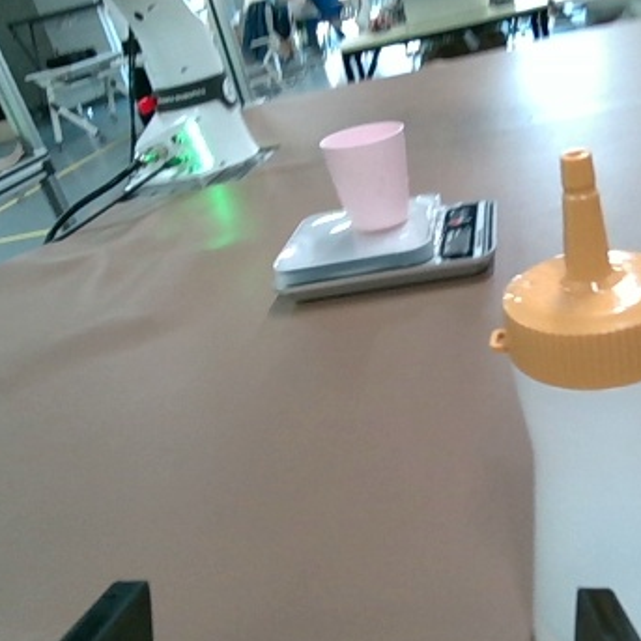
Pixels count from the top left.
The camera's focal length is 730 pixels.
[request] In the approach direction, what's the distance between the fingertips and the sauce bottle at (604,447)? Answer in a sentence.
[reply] The remaining forward travel before the fingers are even with the sauce bottle at (604,447) is 0.050 m.
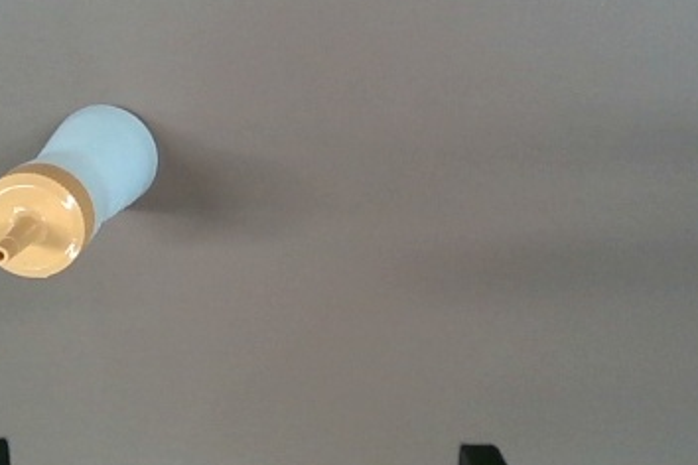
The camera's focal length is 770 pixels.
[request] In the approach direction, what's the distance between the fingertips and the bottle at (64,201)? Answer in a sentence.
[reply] The remaining forward travel before the fingers are even with the bottle at (64,201) is 0.205 m.
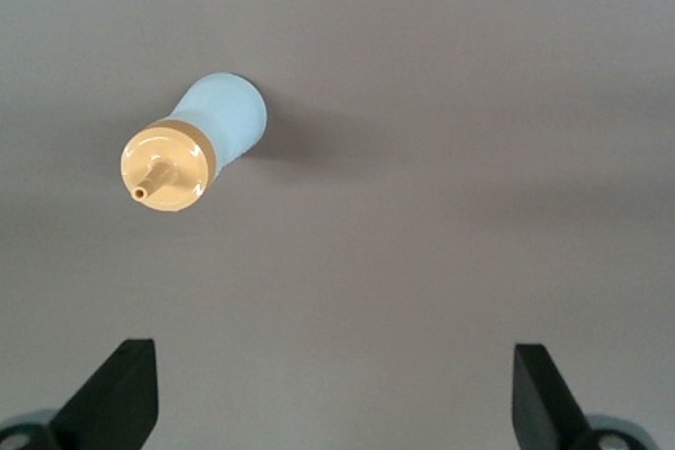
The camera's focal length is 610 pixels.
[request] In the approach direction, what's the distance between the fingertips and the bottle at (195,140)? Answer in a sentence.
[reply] The remaining forward travel before the fingers are even with the bottle at (195,140) is 0.208 m.
